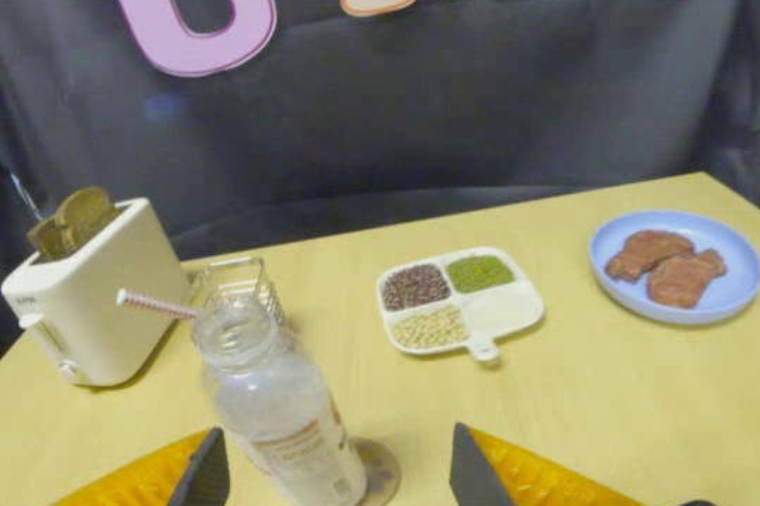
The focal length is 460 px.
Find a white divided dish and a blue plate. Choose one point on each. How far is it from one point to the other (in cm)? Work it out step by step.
White divided dish: pixel (498, 309), depth ≈ 43.4 cm
Blue plate: pixel (729, 292), depth ≈ 34.7 cm
Gap in the image plane ≈ 23.5 cm
Depth gap = 43.4 - 34.7 = 8.7 cm
Distance = sqrt(gap in the image plane^2 + depth gap^2) = sqrt(23.5^2 + 8.7^2) = 25.1 cm
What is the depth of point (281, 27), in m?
0.655
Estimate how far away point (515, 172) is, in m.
0.740
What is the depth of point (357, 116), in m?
0.732
